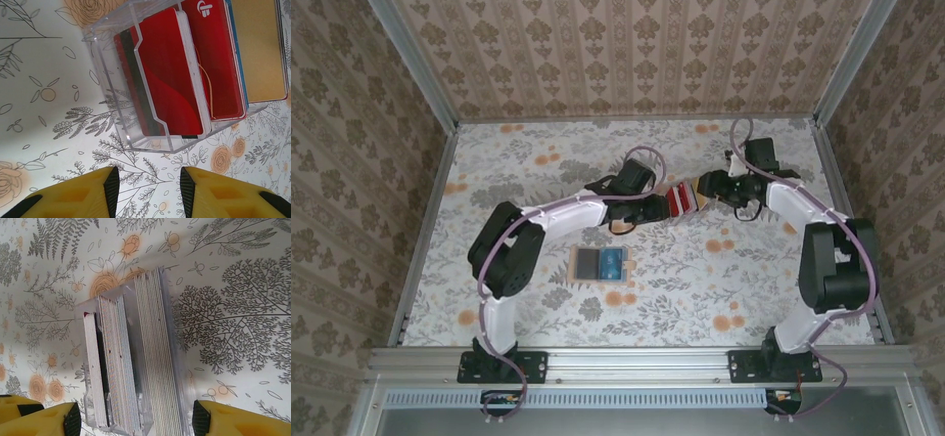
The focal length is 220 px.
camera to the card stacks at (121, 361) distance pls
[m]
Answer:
0.136
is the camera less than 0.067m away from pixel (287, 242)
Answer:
no
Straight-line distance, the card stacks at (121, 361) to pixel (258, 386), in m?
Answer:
0.098
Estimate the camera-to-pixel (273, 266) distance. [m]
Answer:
0.153
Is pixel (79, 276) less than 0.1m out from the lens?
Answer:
no
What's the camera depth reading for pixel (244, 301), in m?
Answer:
0.162
